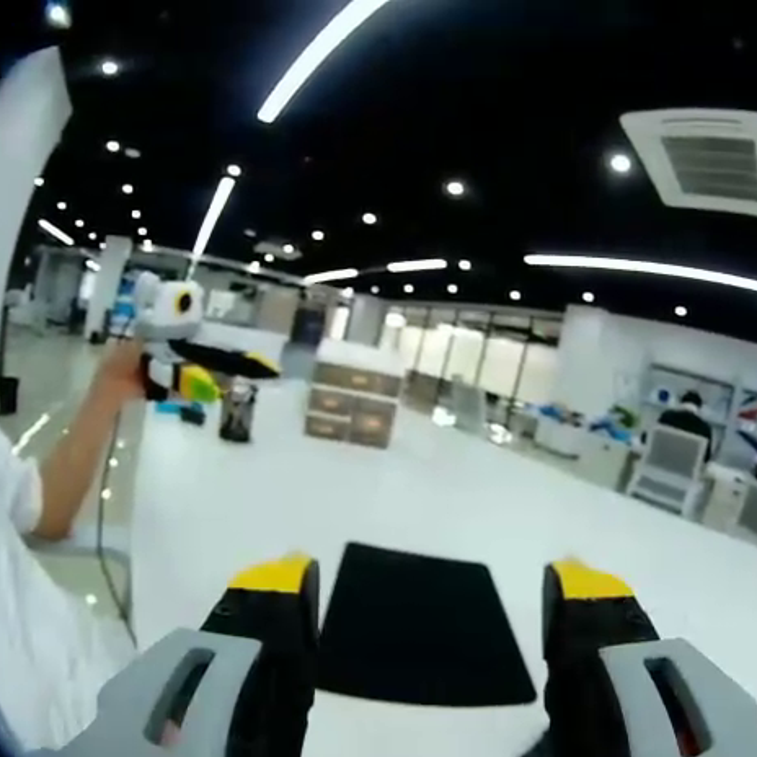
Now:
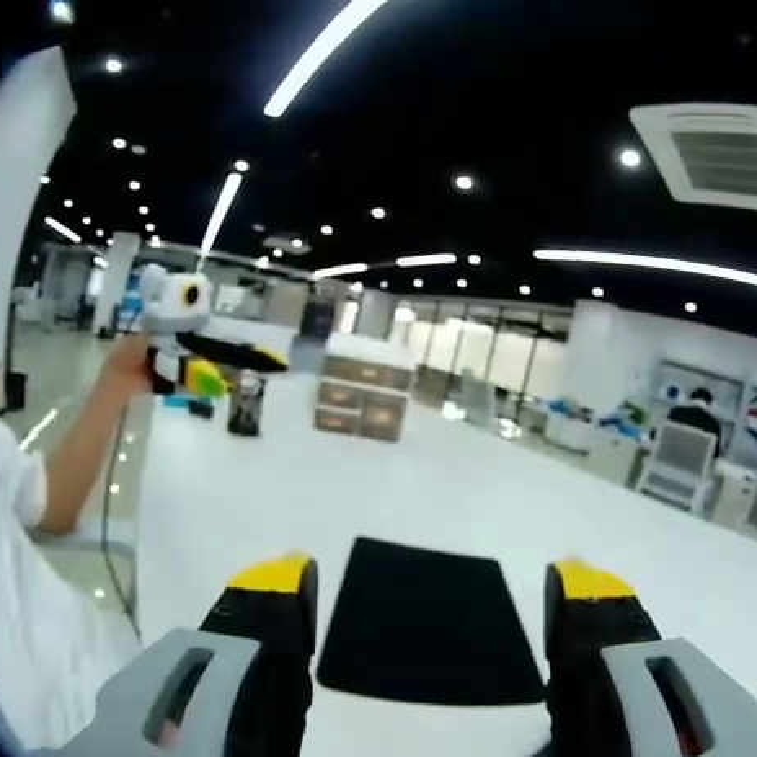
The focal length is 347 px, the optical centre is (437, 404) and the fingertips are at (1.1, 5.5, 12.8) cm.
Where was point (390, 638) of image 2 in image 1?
[383, 642]
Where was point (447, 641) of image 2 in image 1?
[438, 645]
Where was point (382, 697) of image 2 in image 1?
[377, 699]
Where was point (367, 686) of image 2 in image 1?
[362, 688]
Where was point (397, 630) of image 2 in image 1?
[389, 634]
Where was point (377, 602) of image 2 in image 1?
[369, 606]
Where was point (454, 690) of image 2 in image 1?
[447, 693]
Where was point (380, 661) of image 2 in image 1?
[373, 664]
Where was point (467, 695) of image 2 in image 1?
[460, 697]
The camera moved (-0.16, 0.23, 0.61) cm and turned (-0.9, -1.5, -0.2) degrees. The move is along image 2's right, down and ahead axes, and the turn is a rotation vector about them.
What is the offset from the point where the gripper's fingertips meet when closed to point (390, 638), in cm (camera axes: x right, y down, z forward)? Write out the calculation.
In image 1: (383, 642)
Lens distortion: too large to triangulate
Depth by eye ≈ 27.3 cm
Right of the camera ≈ -4.5 cm
Down from the camera ≈ 22.4 cm
Offset = (right, down, depth) − fingertips = (-4.5, 22.4, 27.3) − (1.1, 5.5, 12.8) = (-5.6, 16.9, 14.5) cm
Between the fingers? no
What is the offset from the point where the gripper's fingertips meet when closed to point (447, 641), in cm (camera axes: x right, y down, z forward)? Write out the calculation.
In image 1: (438, 645)
Lens distortion: too large to triangulate
Depth by eye ≈ 28.4 cm
Right of the camera ≈ 1.0 cm
Down from the camera ≈ 23.6 cm
Offset = (right, down, depth) − fingertips = (1.0, 23.6, 28.4) − (1.1, 5.5, 12.8) = (-0.1, 18.1, 15.6) cm
Between the fingers? no
